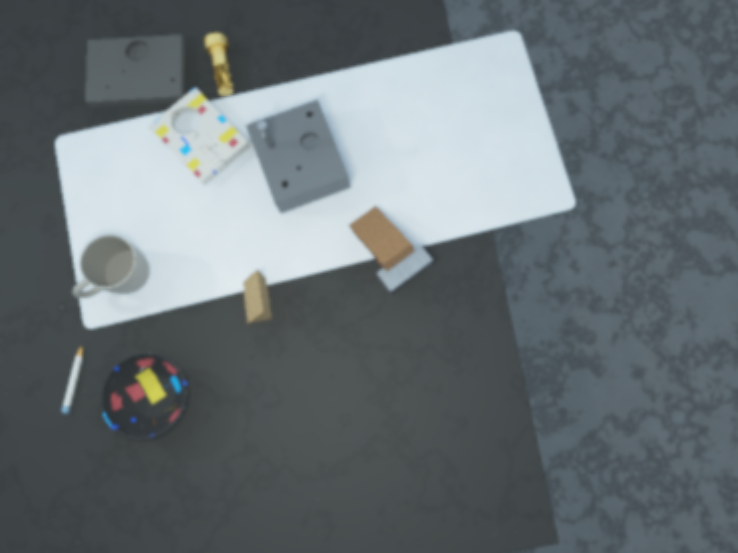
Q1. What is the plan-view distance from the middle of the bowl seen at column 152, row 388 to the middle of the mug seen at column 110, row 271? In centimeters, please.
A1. ~17 centimeters

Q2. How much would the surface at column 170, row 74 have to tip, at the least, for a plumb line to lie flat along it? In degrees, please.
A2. ~89°

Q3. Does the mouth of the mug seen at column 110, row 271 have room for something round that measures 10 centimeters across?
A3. no

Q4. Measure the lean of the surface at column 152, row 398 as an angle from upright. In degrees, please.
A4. ~90°

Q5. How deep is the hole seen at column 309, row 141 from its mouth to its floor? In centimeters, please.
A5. ~1 centimeter

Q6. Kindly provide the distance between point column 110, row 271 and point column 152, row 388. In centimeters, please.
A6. ~17 centimeters

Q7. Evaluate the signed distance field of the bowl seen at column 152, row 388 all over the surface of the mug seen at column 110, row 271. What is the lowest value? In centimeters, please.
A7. ~8 centimeters

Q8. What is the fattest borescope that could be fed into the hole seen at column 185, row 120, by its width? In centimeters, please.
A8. ~4 centimeters

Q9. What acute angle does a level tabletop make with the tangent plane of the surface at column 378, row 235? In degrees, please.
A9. ~25°

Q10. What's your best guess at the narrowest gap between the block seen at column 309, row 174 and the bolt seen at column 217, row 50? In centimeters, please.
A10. ~7 centimeters

